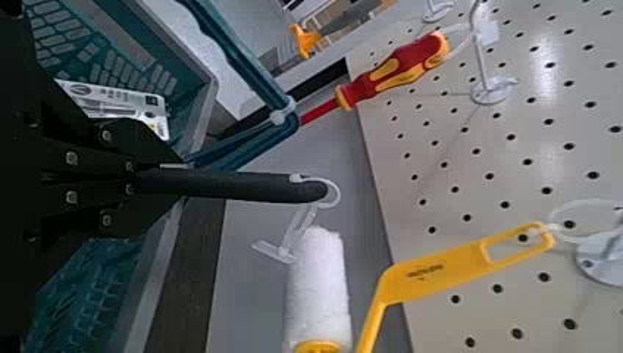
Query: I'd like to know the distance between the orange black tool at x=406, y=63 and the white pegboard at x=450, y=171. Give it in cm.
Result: roughly 10.2 cm
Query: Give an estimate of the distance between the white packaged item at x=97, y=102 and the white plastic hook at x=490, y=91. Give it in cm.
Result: roughly 37.2 cm
